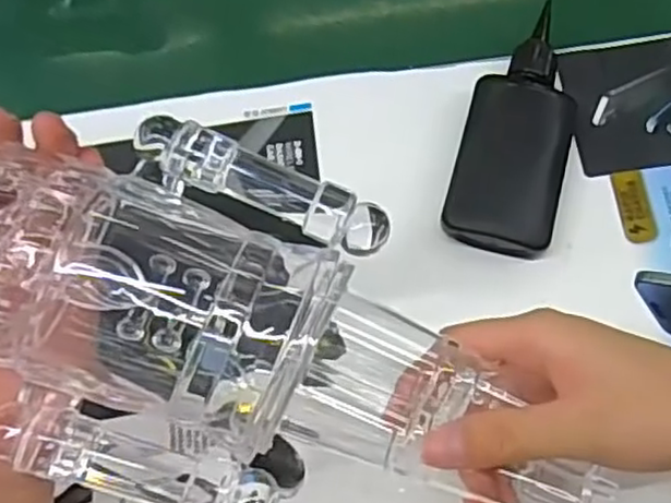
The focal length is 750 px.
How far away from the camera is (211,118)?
1.374 feet

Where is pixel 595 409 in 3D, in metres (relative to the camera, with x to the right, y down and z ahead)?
(0.090, 0.056, 0.253)

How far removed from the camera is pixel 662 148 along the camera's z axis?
379mm

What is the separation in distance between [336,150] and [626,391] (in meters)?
0.211

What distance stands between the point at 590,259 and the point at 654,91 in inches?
4.25

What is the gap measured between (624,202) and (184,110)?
238mm

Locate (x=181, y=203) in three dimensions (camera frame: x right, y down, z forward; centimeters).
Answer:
(-5.4, -1.9, 29.4)

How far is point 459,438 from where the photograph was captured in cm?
26.4

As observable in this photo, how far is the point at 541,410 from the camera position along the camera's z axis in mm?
257

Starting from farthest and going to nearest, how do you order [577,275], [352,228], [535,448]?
[577,275]
[352,228]
[535,448]

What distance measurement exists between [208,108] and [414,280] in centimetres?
14.6

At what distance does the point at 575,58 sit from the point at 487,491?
0.786ft

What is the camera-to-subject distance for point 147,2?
474mm

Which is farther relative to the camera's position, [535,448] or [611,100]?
[611,100]

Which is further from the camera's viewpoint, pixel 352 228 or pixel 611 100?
pixel 611 100

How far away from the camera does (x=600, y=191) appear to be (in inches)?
14.82

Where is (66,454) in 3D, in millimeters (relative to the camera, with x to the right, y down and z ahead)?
(-87, 67, 281)

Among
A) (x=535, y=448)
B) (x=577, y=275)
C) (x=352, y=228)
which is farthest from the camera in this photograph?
(x=577, y=275)

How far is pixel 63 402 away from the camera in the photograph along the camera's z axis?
11.09 inches

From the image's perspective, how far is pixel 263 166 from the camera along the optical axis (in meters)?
0.302

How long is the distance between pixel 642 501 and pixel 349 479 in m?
0.131

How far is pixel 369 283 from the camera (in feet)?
1.217
